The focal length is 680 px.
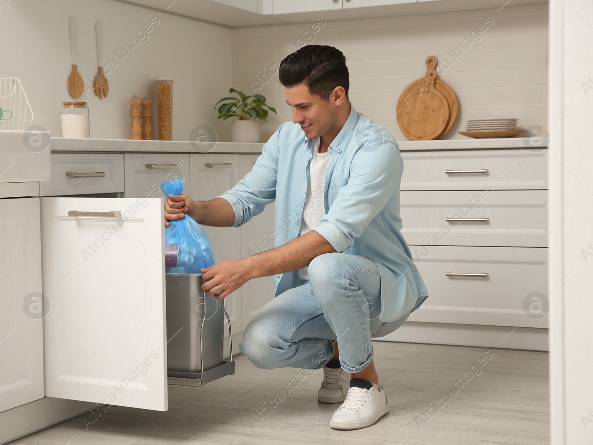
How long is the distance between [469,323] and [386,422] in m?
1.10

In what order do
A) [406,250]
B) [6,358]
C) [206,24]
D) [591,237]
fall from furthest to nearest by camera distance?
[206,24]
[406,250]
[6,358]
[591,237]

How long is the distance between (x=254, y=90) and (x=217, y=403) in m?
2.12

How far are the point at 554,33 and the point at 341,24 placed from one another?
298 cm

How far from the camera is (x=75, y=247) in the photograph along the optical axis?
1827 mm

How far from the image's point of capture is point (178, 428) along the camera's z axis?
76.0 inches

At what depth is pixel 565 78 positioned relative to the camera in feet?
2.37

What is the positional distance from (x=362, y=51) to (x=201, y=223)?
1916mm

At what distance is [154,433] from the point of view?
1894mm

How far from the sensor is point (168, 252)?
183 centimetres

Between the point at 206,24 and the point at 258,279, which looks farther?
the point at 206,24

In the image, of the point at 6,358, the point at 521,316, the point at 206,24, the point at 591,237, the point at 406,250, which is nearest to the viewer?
the point at 591,237

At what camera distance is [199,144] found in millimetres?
2552

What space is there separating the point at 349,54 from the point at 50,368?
234cm

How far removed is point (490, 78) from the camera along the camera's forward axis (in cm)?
331

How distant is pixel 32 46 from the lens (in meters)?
2.56

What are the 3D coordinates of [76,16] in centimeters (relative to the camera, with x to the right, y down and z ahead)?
(-89, -84, 276)

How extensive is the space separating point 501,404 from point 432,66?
183 centimetres

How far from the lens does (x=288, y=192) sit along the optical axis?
211 cm

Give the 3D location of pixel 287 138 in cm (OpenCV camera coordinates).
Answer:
(-3, -27, 215)

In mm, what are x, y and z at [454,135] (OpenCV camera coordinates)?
(786, -430, 3396)

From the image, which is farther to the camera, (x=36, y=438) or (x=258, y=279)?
(x=258, y=279)

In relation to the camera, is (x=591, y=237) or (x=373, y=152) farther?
(x=373, y=152)
